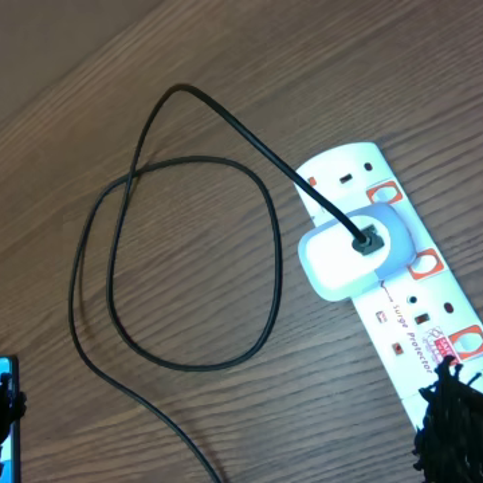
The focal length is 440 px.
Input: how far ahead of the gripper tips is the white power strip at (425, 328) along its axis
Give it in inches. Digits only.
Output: 6.2
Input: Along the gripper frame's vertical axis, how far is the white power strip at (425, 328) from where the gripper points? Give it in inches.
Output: 3.8 down
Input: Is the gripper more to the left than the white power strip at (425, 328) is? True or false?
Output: True.
